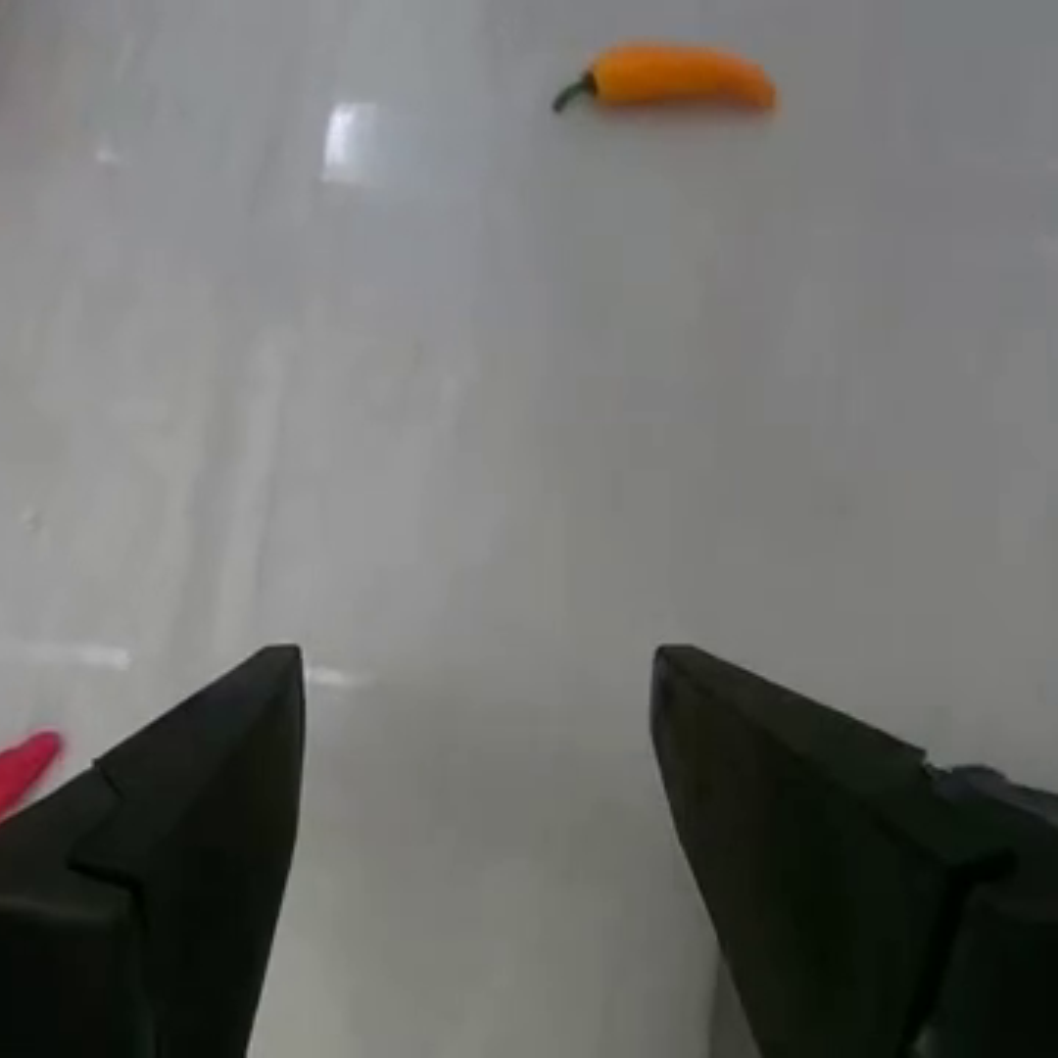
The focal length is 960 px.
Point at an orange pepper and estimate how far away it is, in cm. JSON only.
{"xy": [668, 83], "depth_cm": 26.6}
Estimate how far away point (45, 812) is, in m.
0.069
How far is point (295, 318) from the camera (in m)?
0.257
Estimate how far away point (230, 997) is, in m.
0.078
